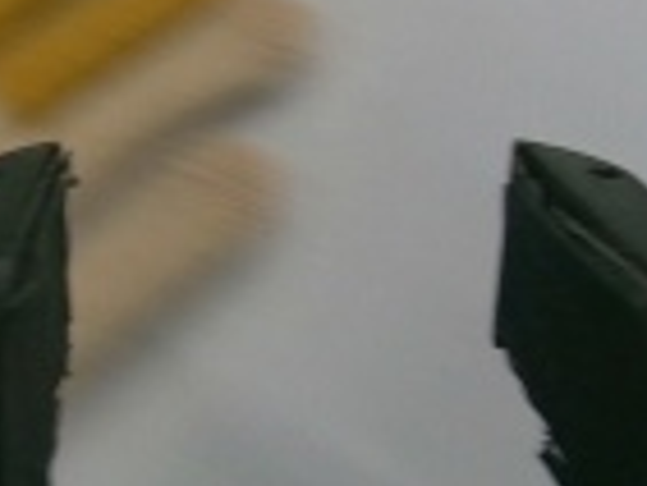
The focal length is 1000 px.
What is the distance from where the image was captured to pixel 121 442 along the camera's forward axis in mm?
162

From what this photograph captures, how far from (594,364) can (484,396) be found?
8.7 centimetres

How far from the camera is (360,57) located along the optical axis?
0.665ft

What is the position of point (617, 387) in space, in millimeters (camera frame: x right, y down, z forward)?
(22, 11, 82)

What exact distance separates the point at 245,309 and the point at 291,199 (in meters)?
0.024

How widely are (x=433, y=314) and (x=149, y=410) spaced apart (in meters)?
0.051

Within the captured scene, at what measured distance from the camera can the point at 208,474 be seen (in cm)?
16.0

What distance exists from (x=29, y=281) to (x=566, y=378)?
46 millimetres

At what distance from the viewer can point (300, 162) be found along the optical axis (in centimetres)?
19.0

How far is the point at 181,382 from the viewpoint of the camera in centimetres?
16.7

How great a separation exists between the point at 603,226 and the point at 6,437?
5.1cm

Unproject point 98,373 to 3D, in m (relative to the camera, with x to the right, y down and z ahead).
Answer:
(-0.038, 0.022, 0.167)

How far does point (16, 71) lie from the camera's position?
0.180 metres

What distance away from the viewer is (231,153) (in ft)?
0.586

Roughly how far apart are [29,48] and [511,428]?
11.0 centimetres

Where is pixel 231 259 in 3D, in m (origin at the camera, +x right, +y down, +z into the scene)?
(-0.017, 0.003, 0.179)

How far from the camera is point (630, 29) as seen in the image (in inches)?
8.28

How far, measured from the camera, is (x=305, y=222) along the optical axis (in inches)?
7.22
